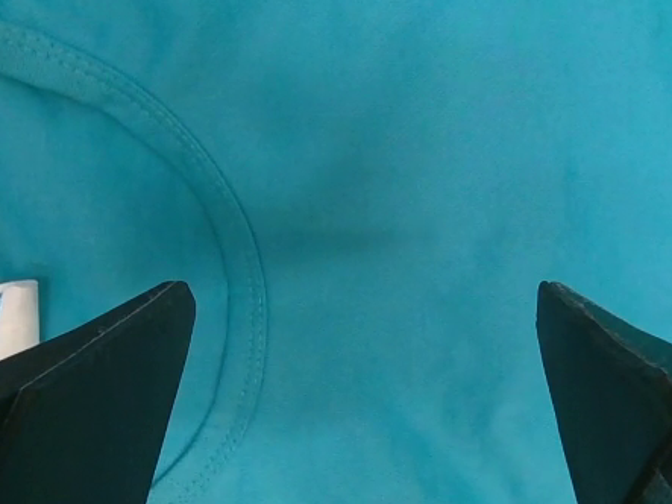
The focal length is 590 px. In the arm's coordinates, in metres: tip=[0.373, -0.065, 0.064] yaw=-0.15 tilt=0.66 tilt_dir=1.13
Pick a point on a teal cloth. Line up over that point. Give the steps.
Teal cloth: pixel (370, 81)
Where the gripper would land: (334, 235)
Gap right in the image ≈ 0.011 m
Gap up in the image ≈ 0.051 m
Image right, in the arm's axes = (cos(yaw), sin(yaw)) = (cos(-0.15), sin(-0.15)) = (0.989, -0.149)
Image up, in the arm's axes = (-sin(yaw), cos(yaw)) = (0.149, 0.989)
Move = gap right · image right + gap up · image up = 0.011 · (0.989, -0.149) + 0.051 · (0.149, 0.989) = (0.018, 0.049) m
Goal = tip + move = (0.373, -0.065) + (0.018, 0.049) = (0.391, -0.016) m
Distance to move = √(0.018² + 0.049²) = 0.052 m
Lined up before the move (within 0.02 m)? 0.052 ≥ 0.02, so no
